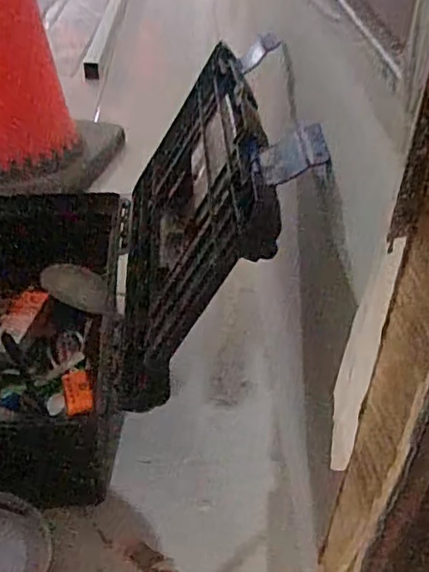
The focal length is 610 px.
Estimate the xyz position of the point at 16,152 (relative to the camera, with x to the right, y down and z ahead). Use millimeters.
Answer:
(-366, -236, 1139)

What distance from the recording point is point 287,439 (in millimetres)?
628

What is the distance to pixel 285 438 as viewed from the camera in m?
0.630

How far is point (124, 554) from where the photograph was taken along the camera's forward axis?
51.9 centimetres

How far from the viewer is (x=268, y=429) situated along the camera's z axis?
2.112 feet

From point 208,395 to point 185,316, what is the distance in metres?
0.252

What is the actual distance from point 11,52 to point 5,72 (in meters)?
0.039

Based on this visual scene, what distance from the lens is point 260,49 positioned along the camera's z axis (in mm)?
592

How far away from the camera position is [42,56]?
1.040 meters

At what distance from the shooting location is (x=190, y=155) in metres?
0.609

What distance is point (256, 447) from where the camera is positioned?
2.092 ft

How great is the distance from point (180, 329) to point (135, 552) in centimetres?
22.1

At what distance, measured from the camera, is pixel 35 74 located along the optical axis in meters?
1.057

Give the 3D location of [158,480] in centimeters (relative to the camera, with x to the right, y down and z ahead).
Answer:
(-5.8, 20.0, 59.3)

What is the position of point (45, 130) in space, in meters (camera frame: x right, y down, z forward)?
(-0.304, -0.267, 1.114)

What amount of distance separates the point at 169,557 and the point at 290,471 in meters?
0.159
